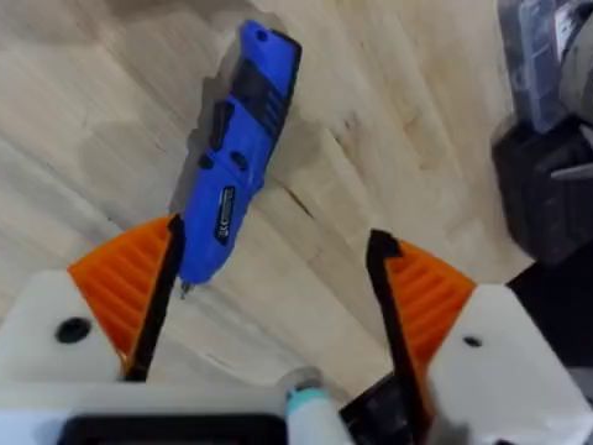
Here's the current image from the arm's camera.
The actual length of the screwdriver is close to 199 millimetres.
The span of the screwdriver from edge to edge is 46 millimetres.
